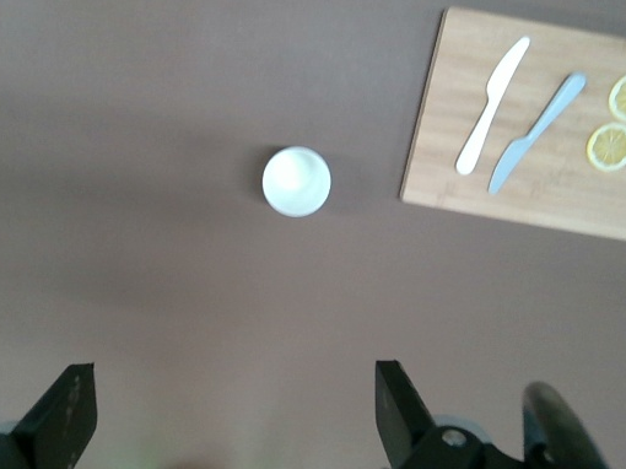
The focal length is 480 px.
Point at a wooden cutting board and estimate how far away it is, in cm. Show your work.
Pixel: (554, 190)
Edge pixels: (525, 222), (560, 27)
Apparent span = sqrt((560 - 525)**2 + (222 - 27)**2) = 198 px
Real span ~ 24.1 cm
Distance from the camera = focal length * real span / apparent span = 480 * 24.1 / 198 = 58.4 cm
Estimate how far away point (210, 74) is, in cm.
58.5
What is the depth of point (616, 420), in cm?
68.7
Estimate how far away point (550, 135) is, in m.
0.587
